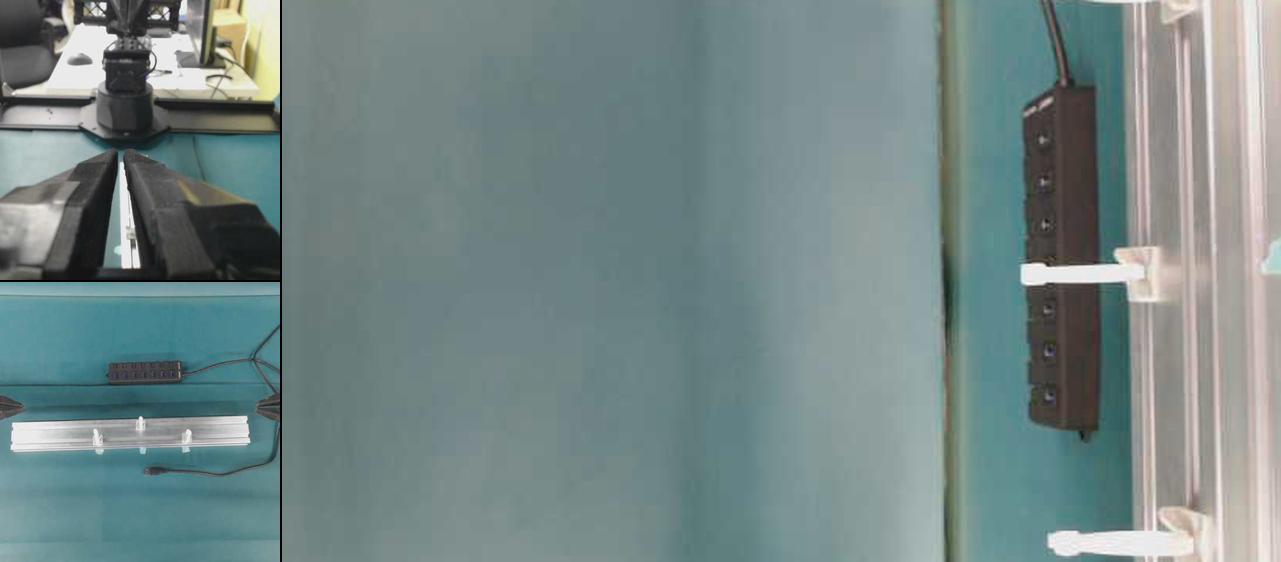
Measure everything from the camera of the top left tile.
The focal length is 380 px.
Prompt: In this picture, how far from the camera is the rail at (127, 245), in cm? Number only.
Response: 50.2

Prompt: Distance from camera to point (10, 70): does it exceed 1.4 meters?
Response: Yep.

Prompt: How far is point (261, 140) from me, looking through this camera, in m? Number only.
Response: 0.778

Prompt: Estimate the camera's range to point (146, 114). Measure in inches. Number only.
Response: 28.3

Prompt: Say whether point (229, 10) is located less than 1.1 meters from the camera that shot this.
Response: Nope.

